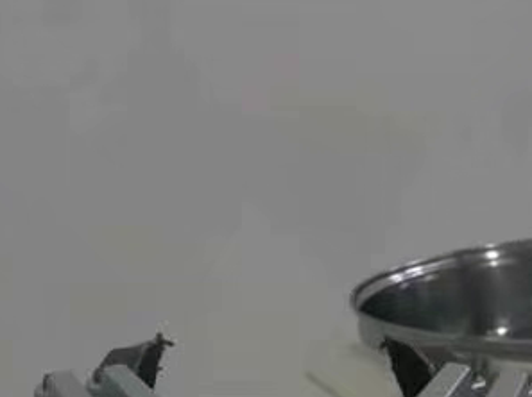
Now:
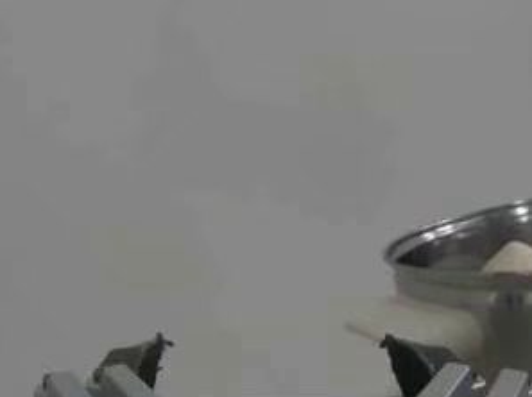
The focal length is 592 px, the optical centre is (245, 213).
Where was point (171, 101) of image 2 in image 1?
[146, 117]
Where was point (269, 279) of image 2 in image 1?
[240, 303]
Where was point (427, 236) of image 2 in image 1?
[395, 278]
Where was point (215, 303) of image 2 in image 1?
[184, 325]
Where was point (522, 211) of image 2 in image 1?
[492, 255]
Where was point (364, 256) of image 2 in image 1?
[337, 283]
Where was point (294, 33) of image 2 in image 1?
[276, 53]
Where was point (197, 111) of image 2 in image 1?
[173, 129]
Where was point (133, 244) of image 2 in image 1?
[101, 262]
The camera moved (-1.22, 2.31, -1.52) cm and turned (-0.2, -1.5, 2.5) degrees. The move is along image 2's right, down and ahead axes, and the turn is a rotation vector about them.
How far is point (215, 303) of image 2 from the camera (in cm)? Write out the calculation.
In image 1: (184, 325)
Lens distortion: small
Corrected for the turn = (184, 325) rotated by (0.2, 1.5, -2.5) degrees = (205, 325)
Shift in y = 325 - 303 = 22 px
Pixels from centre = 325 - 213 = 112 px
Depth = (focal length * move down - pixels from centre * move ahead) / shift = (592 * 2.31 - 112 * (-1.52)) / 22 = (1367.52 - (-170.24)) / 22 = 1537.76 / 22 = 69.9 cm
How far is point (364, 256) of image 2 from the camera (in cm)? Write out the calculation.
In image 1: (337, 283)
Lens distortion: small
Corrected for the turn = (337, 283) rotated by (0.2, 1.5, -2.5) degrees = (356, 277)
Shift in y = 277 - 256 = 21 px
Pixels from centre = 277 - 213 = 64 px
Depth = (focal length * move down - pixels from centre * move ahead) / shift = (592 * 2.31 - 64 * (-1.52)) / 21 = (1367.52 - (-97.28)) / 21 = 1464.8 / 21 = 69.8 cm
